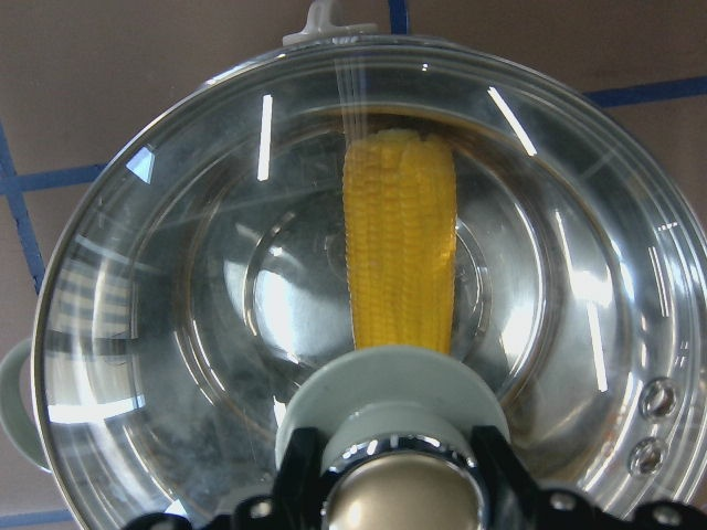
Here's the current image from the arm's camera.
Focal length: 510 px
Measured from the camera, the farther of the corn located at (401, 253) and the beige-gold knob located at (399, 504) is the corn.
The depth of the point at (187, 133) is 168 millimetres.
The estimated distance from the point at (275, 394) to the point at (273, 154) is 134 millimetres.
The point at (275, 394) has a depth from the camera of 274 millimetres.
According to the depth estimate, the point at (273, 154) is 206 millimetres from the camera.
